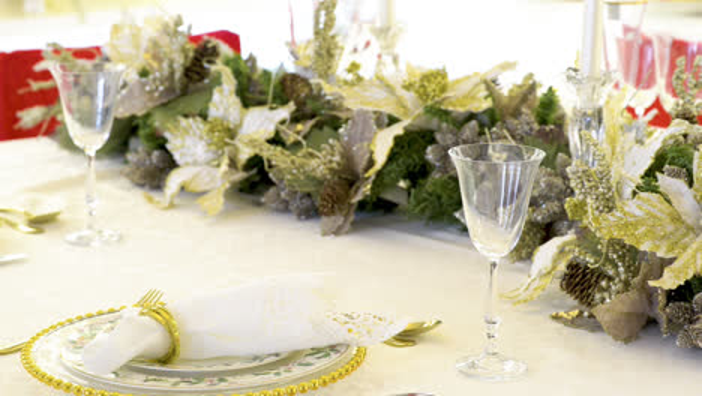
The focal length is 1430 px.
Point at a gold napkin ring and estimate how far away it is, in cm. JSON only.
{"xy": [168, 326], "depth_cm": 116.2}
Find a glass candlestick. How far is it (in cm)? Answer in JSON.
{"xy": [587, 113], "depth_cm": 138.4}
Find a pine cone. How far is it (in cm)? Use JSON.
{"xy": [149, 167], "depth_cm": 189.5}
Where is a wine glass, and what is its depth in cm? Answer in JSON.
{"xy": [494, 228], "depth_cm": 117.1}
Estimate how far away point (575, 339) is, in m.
1.262
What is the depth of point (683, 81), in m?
1.435
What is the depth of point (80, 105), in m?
1.621
